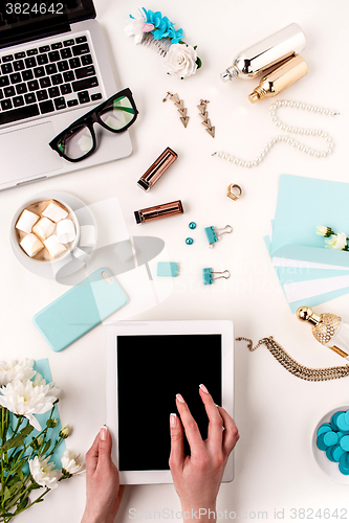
Do you know how wide the gold perfume bottle seen at column 280, row 78 is? Tell me briefly.
Around 3.2 cm, I'd say.
Confirm or deny: the mint phone case is wider than 9.2 cm.
no
Check whether the width of the tablet is under 40 cm.
yes
Need to know how long the gold earring seen at column 178, row 107 is before moving on. Tell me briefly.
5.9 cm, roughly.
What is the longest dimension of the gold perfume bottle seen at column 280, row 78? Tell me briefly.
I'd put the gold perfume bottle seen at column 280, row 78 at 10.0 cm.
